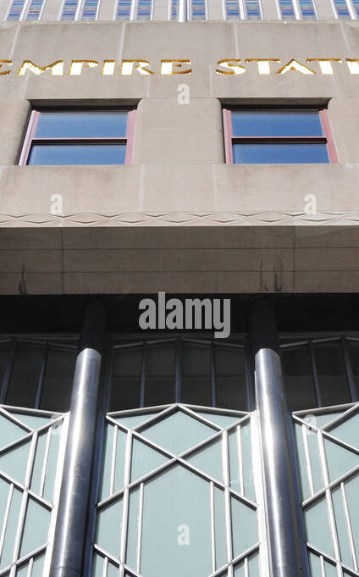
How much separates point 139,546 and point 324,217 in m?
5.69

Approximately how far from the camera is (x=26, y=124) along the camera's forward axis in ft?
57.0

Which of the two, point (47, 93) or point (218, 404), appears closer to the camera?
point (218, 404)

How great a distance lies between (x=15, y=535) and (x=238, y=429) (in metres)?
3.48

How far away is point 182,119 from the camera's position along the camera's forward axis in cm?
1723

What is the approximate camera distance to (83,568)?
12081mm

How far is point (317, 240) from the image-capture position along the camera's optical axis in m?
15.1

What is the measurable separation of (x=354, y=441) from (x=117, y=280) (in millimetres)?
4347

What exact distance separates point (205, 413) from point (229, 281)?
223 cm

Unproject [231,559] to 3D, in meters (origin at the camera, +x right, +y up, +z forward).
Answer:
(0.65, -3.37, 12.36)

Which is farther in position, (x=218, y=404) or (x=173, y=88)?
(x=173, y=88)

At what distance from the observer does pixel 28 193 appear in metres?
15.6

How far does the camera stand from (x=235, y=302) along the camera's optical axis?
15.9 meters

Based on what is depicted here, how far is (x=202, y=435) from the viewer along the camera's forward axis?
1406 centimetres

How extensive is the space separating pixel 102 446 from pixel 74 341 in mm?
2433

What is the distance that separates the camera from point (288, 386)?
1507cm

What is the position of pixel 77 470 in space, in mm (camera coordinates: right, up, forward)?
(-1336, -2381, 13066)

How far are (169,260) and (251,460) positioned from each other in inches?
134

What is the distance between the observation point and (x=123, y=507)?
13030mm

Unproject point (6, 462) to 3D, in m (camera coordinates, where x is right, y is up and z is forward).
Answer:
(-2.37, -2.38, 13.68)

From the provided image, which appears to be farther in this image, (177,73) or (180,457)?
(177,73)
